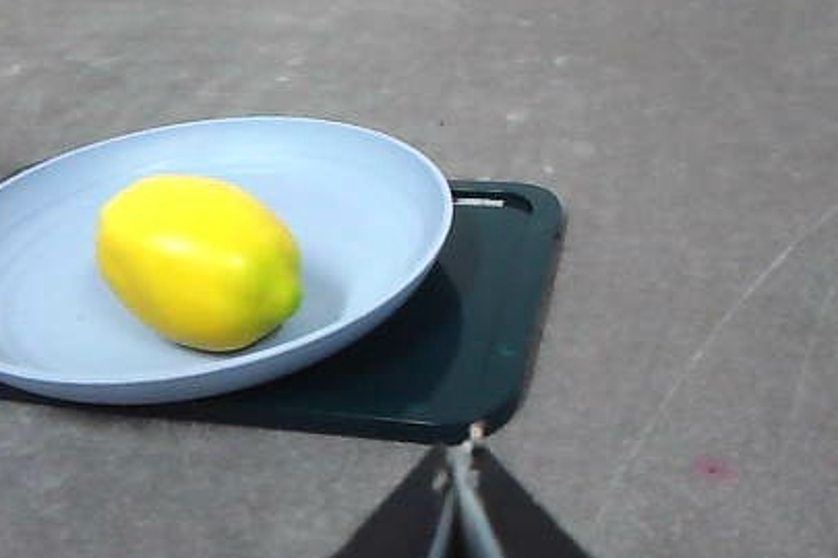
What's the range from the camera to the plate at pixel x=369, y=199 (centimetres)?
40.2 centimetres from the camera.
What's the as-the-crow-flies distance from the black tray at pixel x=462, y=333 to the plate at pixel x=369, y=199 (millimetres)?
~92 millimetres
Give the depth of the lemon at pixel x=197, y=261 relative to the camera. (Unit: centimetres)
It's about 30.7 centimetres away.
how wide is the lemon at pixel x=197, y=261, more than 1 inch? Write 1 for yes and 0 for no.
1
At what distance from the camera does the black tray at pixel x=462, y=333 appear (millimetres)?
That's 340 millimetres.
